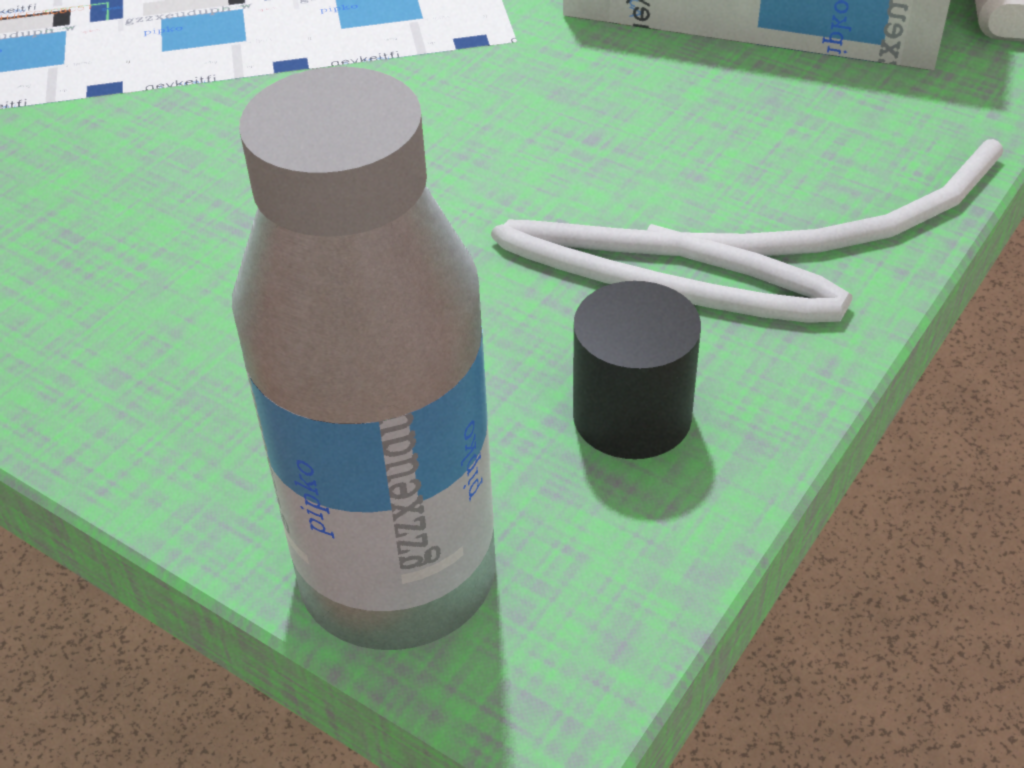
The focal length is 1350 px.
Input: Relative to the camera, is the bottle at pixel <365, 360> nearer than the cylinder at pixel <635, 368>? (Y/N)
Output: Y.
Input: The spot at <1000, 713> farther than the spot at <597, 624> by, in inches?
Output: That's about 28.2 inches.
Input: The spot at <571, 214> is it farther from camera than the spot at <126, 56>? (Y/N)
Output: N.
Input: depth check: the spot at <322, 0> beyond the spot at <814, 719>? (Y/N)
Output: N.
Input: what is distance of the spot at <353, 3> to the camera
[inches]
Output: It's roughly 19.1 inches from the lens.
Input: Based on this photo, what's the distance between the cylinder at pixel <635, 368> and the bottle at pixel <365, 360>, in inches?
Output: The distance is about 3.7 inches.
